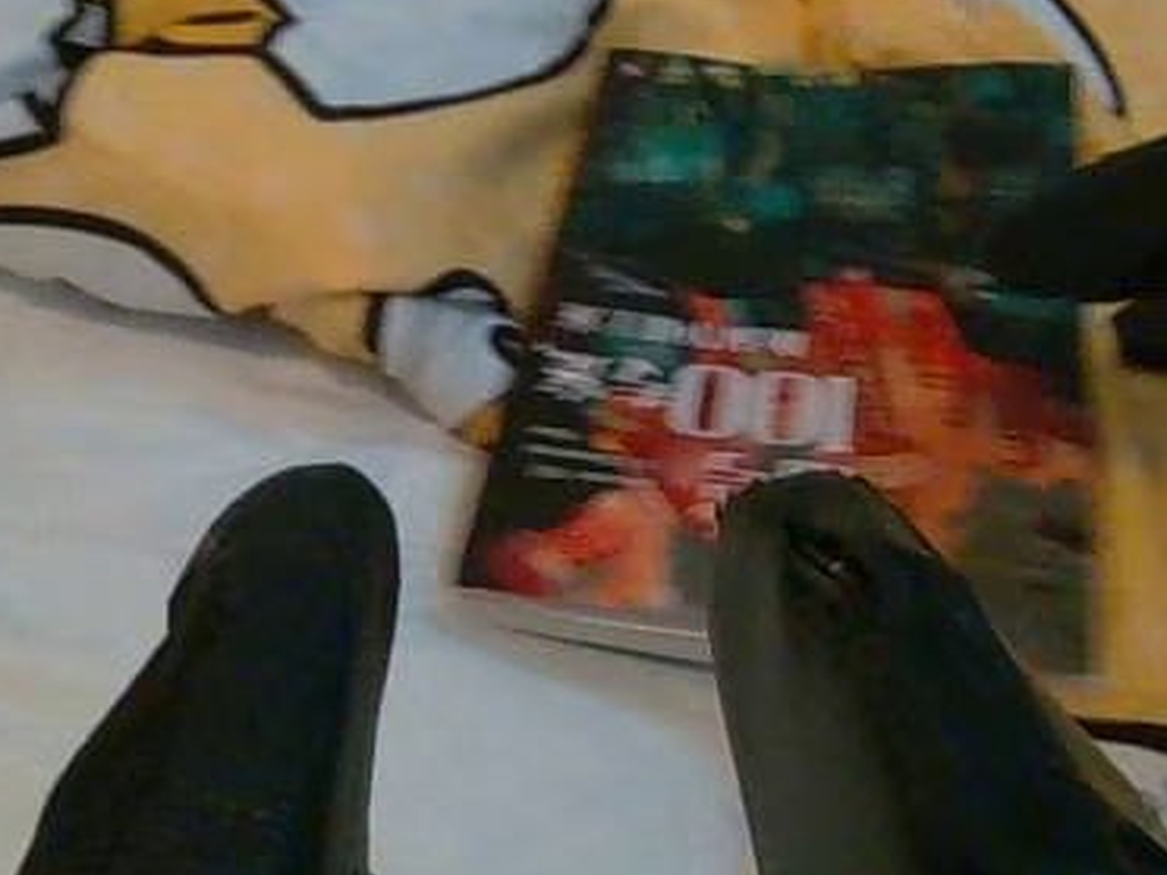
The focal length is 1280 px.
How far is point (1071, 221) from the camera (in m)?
0.286
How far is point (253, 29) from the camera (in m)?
0.369
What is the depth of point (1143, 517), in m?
0.289
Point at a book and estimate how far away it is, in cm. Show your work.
Position in the image: (769, 300)
Endpoints: (533, 347), (1083, 371)
Size in the image = sqrt((1083 - 533)**2 + (371 - 347)**2) = 551 px
Physical size ~ 13.5 cm
Depth = focal length * physical size / size in the image = 1280 * 13.5 / 551 = 31.4 cm
